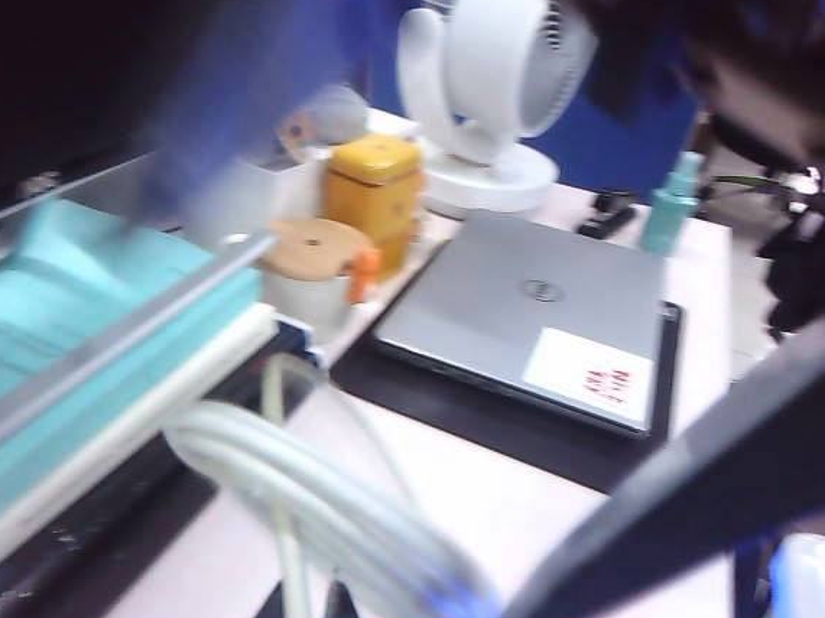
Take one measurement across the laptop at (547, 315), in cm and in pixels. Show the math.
Real size ≈ 22.8 cm
Opposite edges: (417, 277), (658, 349)
Size in pixels = √((658 - 417)² + (349 - 277)²) = 252 px
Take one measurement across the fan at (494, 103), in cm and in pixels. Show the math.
Real size ≈ 20.4 cm
Opposite edges: (403, 103), (568, 103)
Size in pixels = 568 - 403 = 165 px
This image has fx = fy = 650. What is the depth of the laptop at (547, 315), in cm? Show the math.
Distance = focal length × real size / size in pixels = 650 × 22.8 / 252 = 58.8 cm
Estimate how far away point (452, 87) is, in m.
0.763
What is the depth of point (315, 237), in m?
0.561
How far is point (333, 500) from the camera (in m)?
0.097
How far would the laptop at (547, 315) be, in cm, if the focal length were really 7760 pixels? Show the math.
Distance = focal length × real size / size in pixels = 7760 × 22.8 / 252 = 702.1 cm
